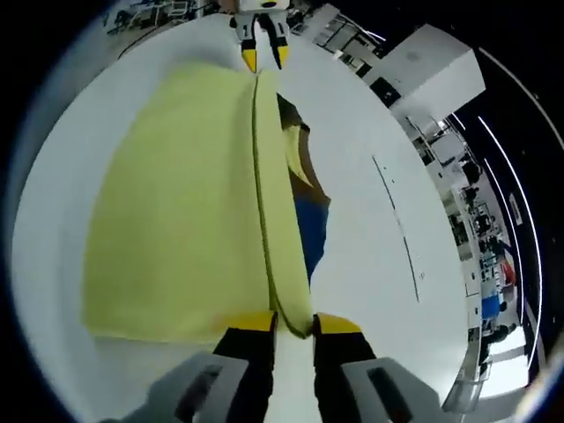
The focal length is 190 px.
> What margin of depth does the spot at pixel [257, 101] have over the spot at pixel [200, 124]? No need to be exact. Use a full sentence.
The range offset of the spot at pixel [257, 101] beyond the spot at pixel [200, 124] is 3 cm.
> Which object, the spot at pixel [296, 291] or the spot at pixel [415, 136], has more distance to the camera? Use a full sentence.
Looking at the spot at pixel [296, 291] and the spot at pixel [415, 136], the one further back is the spot at pixel [415, 136].
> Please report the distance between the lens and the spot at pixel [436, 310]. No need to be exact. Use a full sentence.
From the lens, the spot at pixel [436, 310] is about 28 cm away.
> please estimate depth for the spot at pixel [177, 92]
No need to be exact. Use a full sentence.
Relative to the camera, the spot at pixel [177, 92] sits at a depth of 15 cm.
